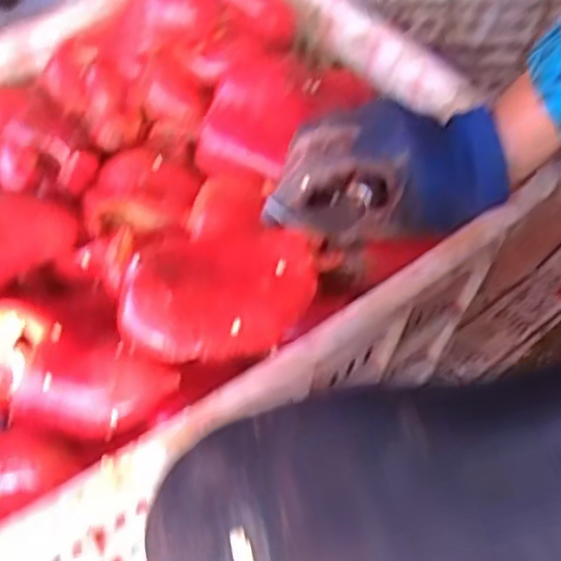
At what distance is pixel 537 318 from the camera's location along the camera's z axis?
2.377 feet

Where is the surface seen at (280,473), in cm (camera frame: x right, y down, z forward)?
(0.0, 4.8, 15.8)

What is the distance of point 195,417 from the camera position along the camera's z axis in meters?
0.344

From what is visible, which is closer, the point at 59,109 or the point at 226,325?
the point at 226,325

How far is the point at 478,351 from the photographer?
0.710 metres

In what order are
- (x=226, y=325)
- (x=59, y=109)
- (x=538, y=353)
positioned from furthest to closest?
(x=538, y=353), (x=59, y=109), (x=226, y=325)

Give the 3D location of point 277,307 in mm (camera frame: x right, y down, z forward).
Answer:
(-3, 18, 393)

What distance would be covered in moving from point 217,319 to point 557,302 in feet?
1.554

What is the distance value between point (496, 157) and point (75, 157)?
28.1cm

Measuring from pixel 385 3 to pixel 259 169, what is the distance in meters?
0.266

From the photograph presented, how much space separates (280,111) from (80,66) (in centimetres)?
15.9

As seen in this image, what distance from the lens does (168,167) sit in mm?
500

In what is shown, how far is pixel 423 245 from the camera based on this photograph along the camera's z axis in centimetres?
43.2

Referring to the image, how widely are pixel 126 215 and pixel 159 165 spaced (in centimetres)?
4.4

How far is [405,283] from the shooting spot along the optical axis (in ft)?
1.326

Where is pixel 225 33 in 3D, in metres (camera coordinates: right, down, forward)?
(-0.043, -0.172, 0.527)

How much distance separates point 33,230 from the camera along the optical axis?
42.1cm

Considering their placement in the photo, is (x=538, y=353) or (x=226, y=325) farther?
(x=538, y=353)

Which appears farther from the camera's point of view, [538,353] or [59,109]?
[538,353]

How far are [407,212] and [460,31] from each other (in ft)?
1.091

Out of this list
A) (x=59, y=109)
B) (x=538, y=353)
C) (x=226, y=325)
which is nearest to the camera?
(x=226, y=325)

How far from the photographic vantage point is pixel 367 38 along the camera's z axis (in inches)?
21.64

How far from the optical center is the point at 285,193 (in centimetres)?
41.9
